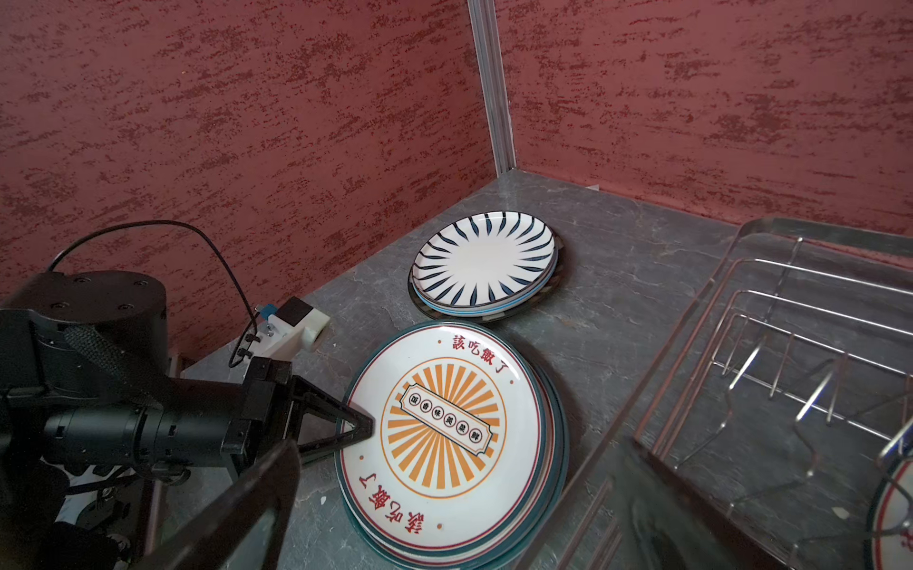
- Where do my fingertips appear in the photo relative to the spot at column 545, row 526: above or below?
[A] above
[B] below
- [A] above
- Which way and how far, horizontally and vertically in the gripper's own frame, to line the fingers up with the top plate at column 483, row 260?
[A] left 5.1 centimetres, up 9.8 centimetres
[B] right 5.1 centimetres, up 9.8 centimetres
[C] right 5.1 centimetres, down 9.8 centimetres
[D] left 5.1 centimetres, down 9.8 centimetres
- [C] right 5.1 centimetres, down 9.8 centimetres
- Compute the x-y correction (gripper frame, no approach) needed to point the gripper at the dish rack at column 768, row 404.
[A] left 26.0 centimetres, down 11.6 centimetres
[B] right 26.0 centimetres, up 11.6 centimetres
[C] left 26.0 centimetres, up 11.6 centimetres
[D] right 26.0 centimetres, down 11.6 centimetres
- [D] right 26.0 centimetres, down 11.6 centimetres
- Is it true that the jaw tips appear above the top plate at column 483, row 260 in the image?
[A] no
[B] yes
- [A] no
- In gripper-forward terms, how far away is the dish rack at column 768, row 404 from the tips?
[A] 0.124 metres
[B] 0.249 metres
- [A] 0.124 metres
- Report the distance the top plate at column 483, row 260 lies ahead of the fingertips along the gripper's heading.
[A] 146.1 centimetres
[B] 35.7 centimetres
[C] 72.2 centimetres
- [B] 35.7 centimetres
